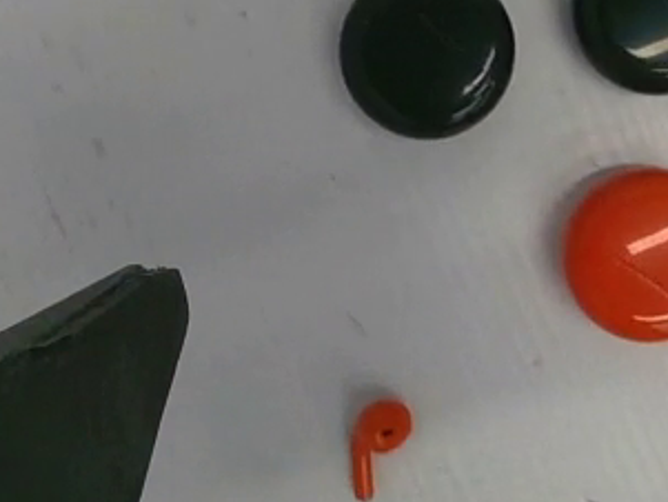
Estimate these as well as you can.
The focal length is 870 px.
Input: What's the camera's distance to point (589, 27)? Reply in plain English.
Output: Estimated at 227 millimeters.
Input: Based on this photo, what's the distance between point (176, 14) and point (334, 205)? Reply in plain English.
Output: Estimated: 73 millimeters.
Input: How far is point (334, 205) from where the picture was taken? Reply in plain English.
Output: Looks like 260 millimeters.
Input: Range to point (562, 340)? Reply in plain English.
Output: It's about 257 millimeters away.
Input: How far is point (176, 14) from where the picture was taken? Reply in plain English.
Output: I'd estimate 258 millimeters.
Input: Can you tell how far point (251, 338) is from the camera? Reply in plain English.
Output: Roughly 270 millimeters.
